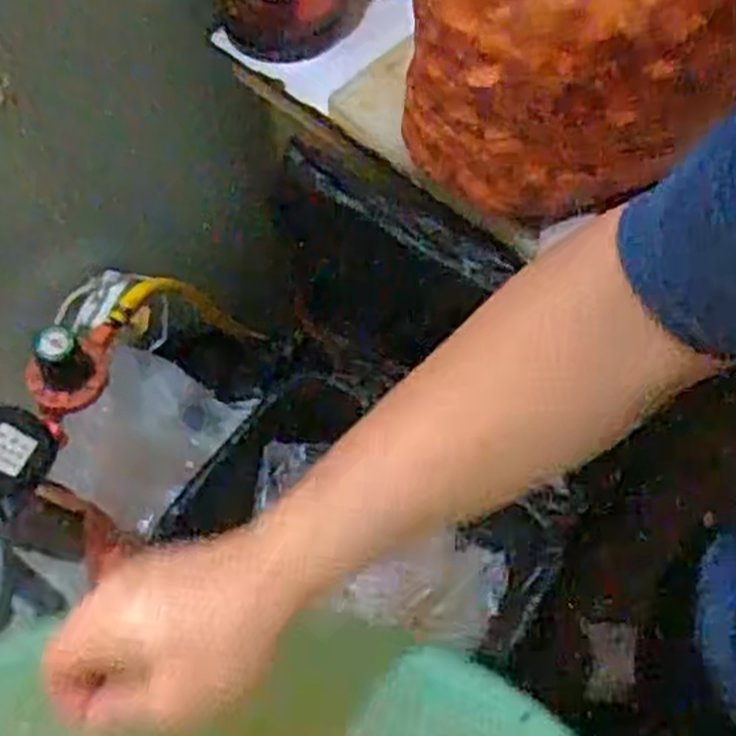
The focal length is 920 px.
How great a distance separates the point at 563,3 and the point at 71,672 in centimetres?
46.3

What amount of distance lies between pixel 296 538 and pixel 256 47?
0.542m

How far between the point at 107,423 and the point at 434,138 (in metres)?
0.493

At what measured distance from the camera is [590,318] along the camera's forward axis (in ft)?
1.333

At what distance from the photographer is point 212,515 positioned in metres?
0.972

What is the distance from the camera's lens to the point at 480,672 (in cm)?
50.7

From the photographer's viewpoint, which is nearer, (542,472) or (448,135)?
(542,472)

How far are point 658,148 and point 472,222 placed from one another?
5.86 inches

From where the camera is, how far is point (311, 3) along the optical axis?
0.770 m

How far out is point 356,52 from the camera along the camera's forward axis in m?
0.839

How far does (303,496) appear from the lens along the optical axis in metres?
0.419

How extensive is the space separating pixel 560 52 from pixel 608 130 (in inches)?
3.04

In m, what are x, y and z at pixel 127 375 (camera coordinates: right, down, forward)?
(-0.260, 0.005, 1.014)

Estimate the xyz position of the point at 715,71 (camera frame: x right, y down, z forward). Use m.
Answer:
(0.231, -0.197, 0.581)

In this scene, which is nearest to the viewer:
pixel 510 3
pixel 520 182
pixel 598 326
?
pixel 598 326

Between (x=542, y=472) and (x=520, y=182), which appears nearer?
(x=542, y=472)

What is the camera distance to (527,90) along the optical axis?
1.843 ft

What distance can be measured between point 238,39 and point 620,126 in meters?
0.370

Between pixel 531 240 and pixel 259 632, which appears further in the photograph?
pixel 531 240

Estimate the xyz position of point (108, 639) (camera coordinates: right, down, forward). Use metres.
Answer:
(-0.111, 0.115, 0.419)

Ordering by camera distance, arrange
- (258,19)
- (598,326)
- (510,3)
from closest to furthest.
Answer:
(598,326) < (510,3) < (258,19)

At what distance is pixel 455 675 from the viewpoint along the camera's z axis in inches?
20.20

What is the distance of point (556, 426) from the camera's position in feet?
1.337
